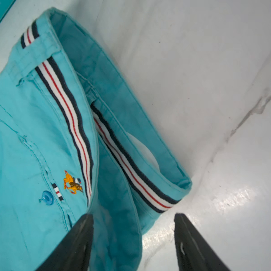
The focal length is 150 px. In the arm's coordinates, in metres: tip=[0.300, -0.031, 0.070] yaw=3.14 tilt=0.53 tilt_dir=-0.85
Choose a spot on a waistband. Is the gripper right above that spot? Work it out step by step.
Waistband: pixel (73, 122)
Spot straight below the gripper: (152, 196)
Error right in the picture ≈ -0.056 m
Error up in the picture ≈ 0.058 m
Picture right, in the arm's axes = (cos(yaw), sin(yaw)) = (cos(3.14), sin(3.14)) = (-1.000, 0.002)
Picture up, in the arm's axes = (-sin(yaw), cos(yaw)) = (-0.002, -1.000)
Move = error right * picture right + error up * picture up = -0.056 * (-1.000, 0.002) + 0.058 * (-0.002, -1.000) = (0.056, -0.058) m
Target = tip + move = (0.300, -0.031) + (0.056, -0.058) = (0.356, -0.089) m
Distance to move = sqrt(0.056^2 + (-0.058)^2) = 0.081 m
Lined up (within 0.02 m)? 0.081 >= 0.02, so no
